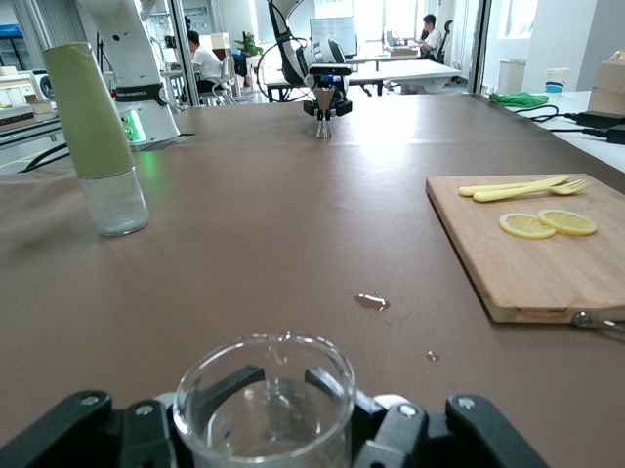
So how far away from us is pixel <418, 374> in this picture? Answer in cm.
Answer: 27.2 cm
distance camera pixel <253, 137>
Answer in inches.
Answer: 39.8 in
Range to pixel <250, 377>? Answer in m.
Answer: 0.134 m
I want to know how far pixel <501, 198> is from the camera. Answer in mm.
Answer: 492 mm
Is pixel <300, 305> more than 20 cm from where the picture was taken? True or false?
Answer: True
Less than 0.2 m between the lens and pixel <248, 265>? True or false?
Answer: False
